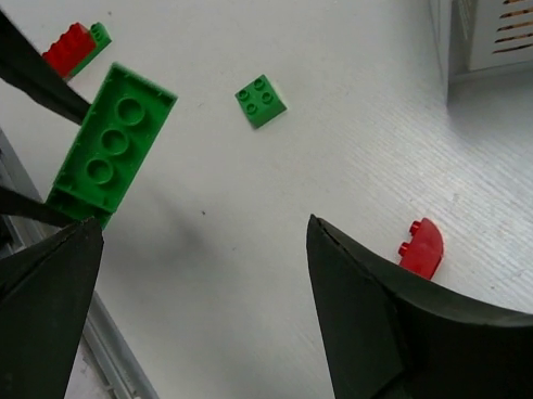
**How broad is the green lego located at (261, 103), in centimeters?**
3.1

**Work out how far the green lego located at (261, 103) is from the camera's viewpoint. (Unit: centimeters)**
36.3

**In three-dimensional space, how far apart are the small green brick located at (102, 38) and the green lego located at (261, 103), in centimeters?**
24.1

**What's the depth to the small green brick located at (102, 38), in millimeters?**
497

